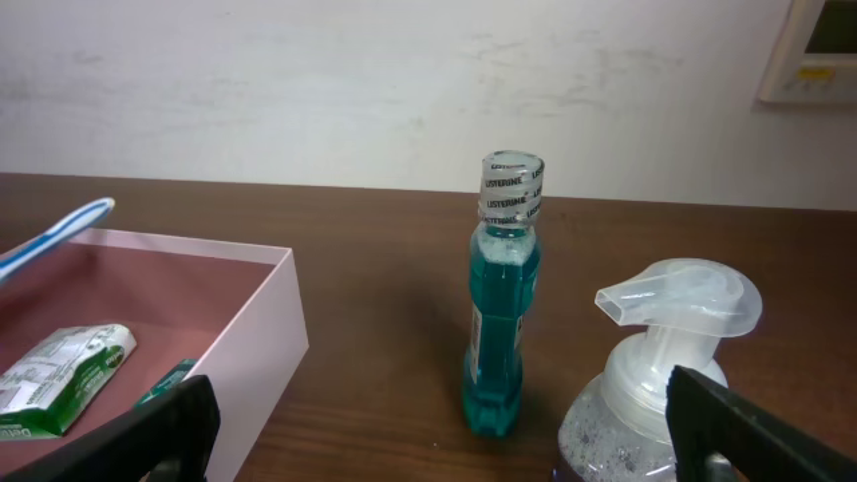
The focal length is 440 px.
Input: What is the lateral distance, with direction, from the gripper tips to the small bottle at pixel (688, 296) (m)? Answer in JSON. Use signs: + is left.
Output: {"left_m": -0.085}
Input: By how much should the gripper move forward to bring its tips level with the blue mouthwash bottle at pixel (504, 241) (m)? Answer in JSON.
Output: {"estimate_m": 0.125}
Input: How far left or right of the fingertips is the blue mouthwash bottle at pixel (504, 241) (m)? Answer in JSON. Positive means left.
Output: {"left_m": -0.039}
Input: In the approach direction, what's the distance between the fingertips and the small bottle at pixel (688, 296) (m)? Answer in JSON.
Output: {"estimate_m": 0.047}
